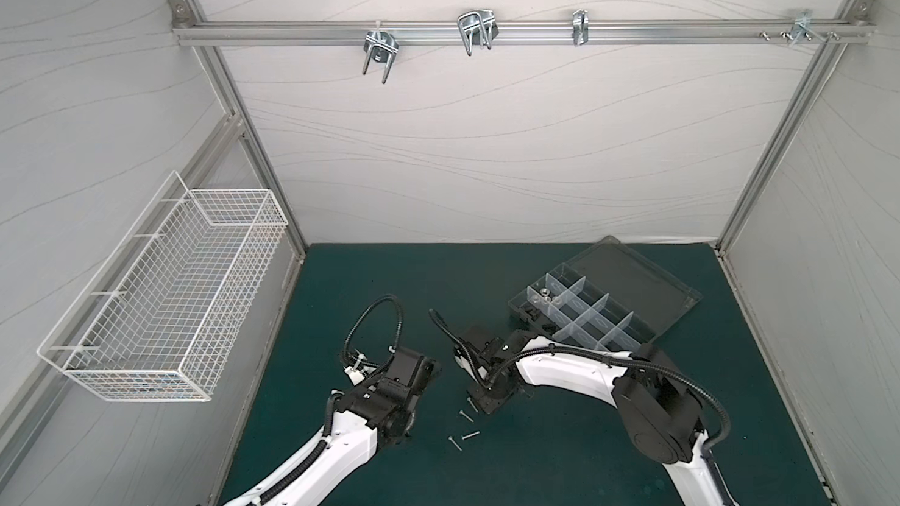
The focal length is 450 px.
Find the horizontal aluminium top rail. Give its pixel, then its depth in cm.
(457, 31), 69.1 cm
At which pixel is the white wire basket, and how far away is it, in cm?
(165, 319), 69.7 cm
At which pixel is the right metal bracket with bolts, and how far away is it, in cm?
(803, 27), 78.6 cm
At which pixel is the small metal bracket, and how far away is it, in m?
(581, 35), 0.803 m
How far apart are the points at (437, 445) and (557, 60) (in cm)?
80.5
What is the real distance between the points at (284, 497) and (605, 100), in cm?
91.8
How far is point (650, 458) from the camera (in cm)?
57.9
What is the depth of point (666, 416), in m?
0.543
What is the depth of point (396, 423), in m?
0.607
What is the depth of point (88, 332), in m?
0.579
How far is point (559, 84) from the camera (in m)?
0.917
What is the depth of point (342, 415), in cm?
56.9
